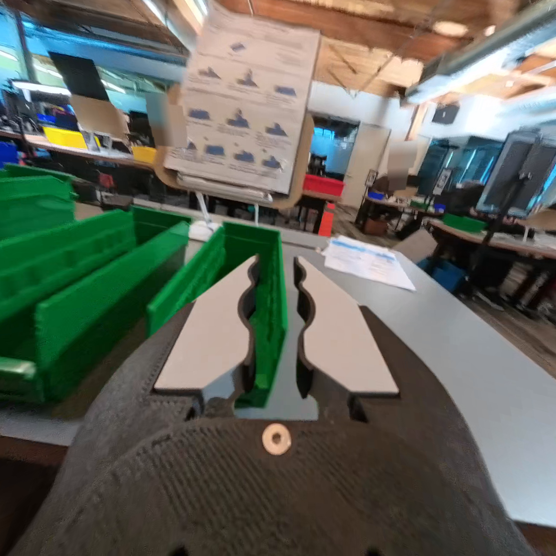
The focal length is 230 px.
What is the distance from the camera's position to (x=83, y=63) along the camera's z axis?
1.469 m

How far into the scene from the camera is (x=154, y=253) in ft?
0.948

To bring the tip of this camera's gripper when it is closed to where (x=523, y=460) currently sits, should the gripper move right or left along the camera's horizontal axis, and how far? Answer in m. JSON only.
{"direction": "right", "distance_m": 0.239}

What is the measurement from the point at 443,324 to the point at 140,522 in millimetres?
519

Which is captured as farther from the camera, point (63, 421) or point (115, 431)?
point (63, 421)

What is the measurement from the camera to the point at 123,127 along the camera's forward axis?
1.759m

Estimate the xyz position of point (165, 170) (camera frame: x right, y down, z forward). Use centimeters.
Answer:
(-25.4, -24.3, 52.6)

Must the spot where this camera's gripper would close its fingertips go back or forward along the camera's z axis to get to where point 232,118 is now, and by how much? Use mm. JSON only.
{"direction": "forward", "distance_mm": 372}

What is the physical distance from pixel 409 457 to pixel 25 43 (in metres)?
8.536

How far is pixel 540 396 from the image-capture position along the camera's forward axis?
0.310m

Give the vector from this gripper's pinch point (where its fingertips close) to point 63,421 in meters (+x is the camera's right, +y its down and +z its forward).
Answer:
(-0.171, 0.129, 0.033)

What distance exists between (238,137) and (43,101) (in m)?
2.151

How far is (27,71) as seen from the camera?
4814 mm

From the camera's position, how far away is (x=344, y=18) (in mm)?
4146

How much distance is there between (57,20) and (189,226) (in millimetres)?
8323

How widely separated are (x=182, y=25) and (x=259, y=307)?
5581 millimetres

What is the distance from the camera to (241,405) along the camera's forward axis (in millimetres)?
209

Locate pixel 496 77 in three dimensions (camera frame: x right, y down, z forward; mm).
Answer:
(4324, -3969, 4617)

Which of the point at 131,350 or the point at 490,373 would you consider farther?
the point at 490,373

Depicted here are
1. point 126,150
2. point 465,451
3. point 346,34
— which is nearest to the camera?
point 465,451

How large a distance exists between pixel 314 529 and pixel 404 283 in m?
0.623

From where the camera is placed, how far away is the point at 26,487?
0.666 ft

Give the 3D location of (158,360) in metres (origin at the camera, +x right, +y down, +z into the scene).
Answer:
(-0.036, 0.025, 0.071)

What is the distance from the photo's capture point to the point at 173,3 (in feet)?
11.408

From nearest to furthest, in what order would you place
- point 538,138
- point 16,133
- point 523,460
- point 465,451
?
1. point 465,451
2. point 523,460
3. point 538,138
4. point 16,133

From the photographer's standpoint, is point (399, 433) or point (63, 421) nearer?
point (399, 433)

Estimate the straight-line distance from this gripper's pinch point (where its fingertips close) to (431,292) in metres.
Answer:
0.554
